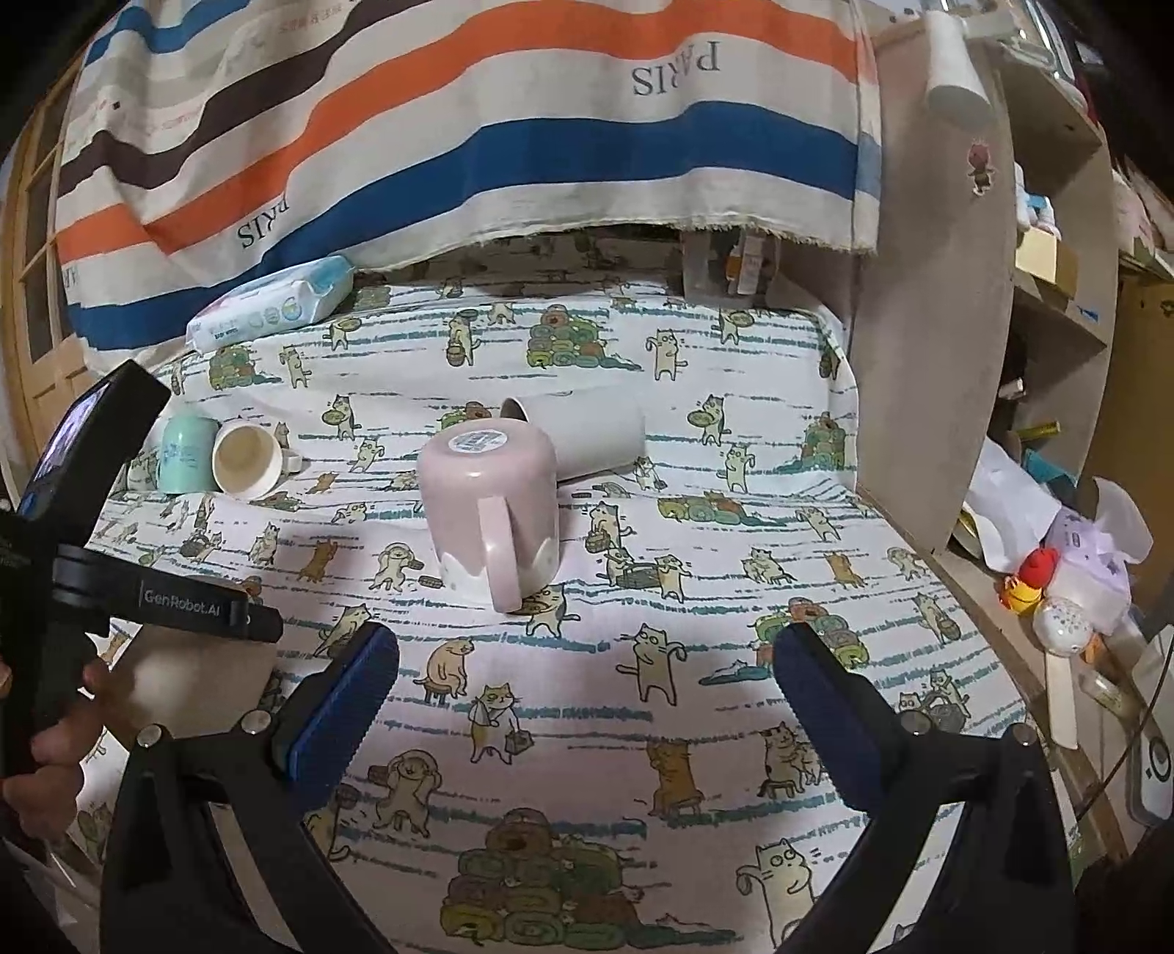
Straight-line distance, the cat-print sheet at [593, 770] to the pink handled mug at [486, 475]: 15.4 centimeters.
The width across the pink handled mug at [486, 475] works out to 7.8 centimeters.
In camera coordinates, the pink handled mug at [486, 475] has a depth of 23.2 centimeters.
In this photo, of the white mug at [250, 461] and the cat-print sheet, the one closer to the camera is the cat-print sheet.
